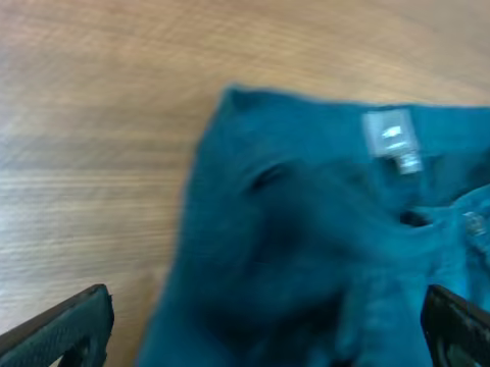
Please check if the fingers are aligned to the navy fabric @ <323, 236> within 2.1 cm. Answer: no
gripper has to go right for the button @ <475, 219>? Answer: yes
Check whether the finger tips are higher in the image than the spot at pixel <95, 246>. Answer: no
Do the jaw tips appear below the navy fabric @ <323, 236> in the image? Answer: yes
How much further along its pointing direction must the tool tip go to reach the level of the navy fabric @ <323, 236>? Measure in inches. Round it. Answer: 3 in
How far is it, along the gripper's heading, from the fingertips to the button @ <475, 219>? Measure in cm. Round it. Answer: 14 cm
